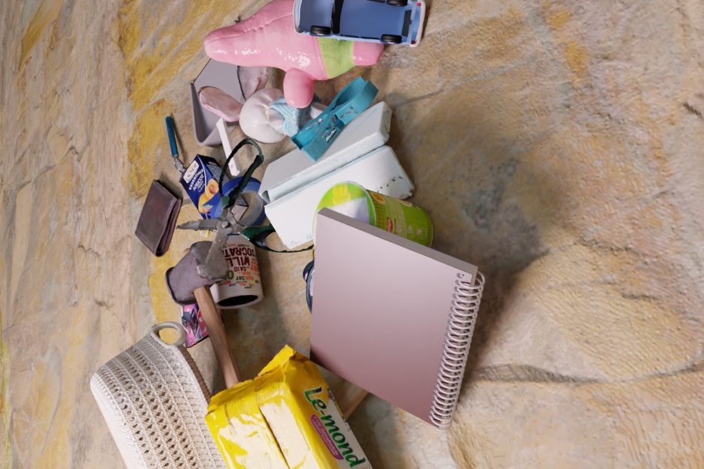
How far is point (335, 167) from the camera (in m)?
0.832
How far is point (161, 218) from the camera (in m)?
1.270
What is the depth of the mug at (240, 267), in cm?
103.6
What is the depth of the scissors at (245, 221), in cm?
95.4
